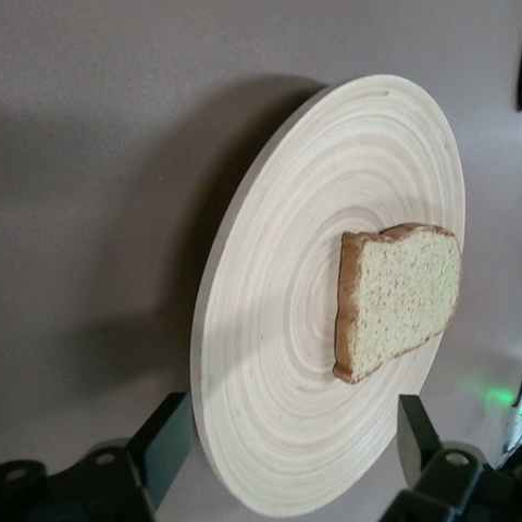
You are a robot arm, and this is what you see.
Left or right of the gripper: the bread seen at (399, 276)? Right.
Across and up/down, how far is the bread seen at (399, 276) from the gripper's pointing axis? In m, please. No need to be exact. 0.07 m right, then 0.04 m up.
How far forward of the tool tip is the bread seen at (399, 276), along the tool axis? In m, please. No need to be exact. Roughly 0.18 m.
